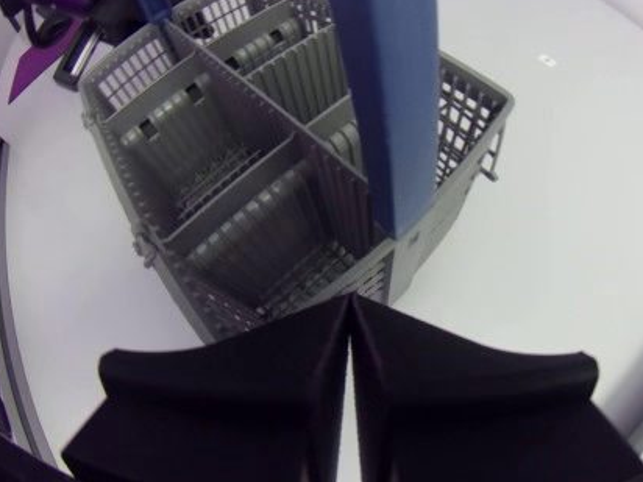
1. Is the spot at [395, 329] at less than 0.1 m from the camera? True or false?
true
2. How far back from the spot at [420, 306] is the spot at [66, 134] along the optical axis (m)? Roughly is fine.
~0.13 m
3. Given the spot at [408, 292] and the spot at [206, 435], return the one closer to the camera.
the spot at [206, 435]
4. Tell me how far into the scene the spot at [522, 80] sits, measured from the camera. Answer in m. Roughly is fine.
~0.27 m
